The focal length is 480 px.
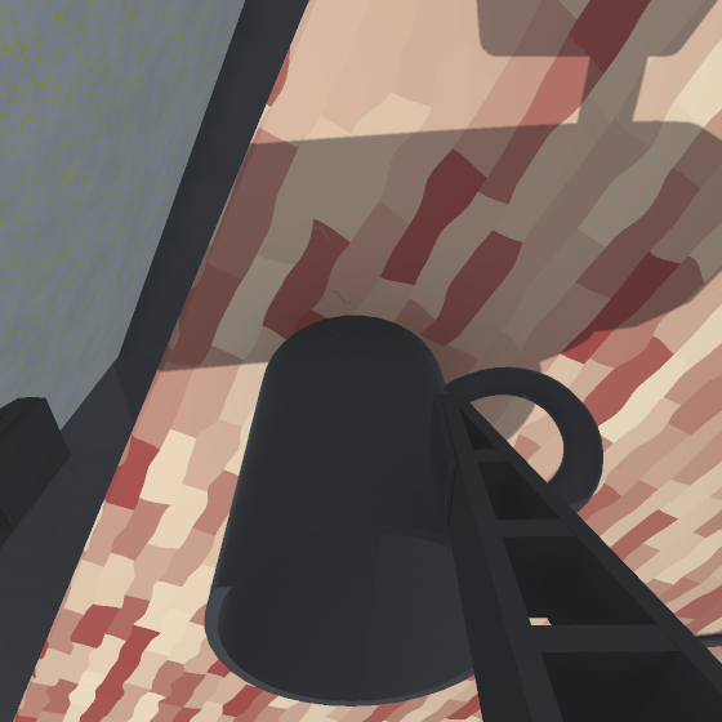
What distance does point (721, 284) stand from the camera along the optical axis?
0.180m

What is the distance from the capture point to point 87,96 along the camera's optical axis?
411mm

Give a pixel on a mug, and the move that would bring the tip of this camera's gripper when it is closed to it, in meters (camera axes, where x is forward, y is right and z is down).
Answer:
(359, 480), offset (0.006, 0.024, 0.013)

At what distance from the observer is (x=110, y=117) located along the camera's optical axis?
478 millimetres

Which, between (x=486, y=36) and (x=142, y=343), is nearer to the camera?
(x=486, y=36)

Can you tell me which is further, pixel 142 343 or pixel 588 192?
pixel 142 343

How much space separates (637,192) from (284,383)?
13.5 cm

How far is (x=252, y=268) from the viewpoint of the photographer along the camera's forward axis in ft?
0.554

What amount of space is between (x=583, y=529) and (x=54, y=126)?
1.546 ft

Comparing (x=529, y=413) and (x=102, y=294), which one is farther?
(x=102, y=294)

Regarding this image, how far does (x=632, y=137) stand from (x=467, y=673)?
0.550 feet

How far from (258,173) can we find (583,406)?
0.402ft

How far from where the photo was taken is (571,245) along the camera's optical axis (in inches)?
6.67

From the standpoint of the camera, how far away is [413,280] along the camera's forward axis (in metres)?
0.174

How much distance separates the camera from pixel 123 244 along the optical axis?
728mm

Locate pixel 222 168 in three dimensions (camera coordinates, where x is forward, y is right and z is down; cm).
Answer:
(91.0, -26.5, -36.8)

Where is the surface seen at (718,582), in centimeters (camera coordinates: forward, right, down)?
(27.8, 20.9, 12.9)

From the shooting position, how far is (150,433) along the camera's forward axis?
8.07 inches
